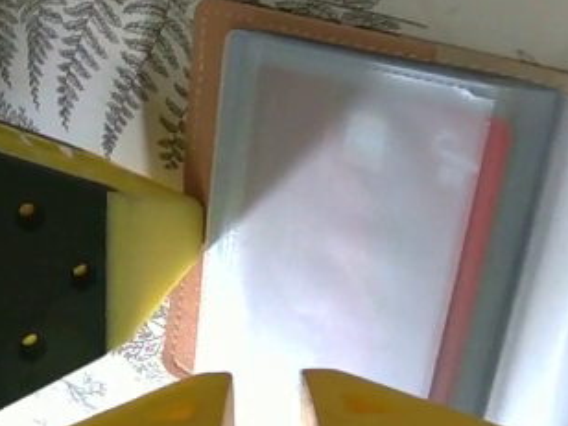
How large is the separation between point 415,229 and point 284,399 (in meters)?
0.062

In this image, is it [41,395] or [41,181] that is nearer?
[41,181]

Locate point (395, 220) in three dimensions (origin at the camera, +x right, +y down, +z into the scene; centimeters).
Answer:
(2.2, 0.1, 14.3)

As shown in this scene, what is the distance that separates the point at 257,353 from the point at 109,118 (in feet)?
0.244

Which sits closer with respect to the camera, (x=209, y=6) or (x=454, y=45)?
(x=454, y=45)

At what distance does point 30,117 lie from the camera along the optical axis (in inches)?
8.33

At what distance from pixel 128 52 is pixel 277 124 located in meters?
0.056

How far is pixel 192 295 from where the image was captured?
0.619ft

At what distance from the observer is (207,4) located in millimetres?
167

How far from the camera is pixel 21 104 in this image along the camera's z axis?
213 mm

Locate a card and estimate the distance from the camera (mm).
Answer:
(476,244), 137 mm

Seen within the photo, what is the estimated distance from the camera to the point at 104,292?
5.96 inches

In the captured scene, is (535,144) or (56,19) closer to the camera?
(535,144)

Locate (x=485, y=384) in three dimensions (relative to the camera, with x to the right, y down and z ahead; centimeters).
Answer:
(4.0, 3.4, 14.8)

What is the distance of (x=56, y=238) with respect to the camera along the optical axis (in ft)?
0.469

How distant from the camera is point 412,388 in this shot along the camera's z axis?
15.2 centimetres

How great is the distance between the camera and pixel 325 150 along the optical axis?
14.7 cm
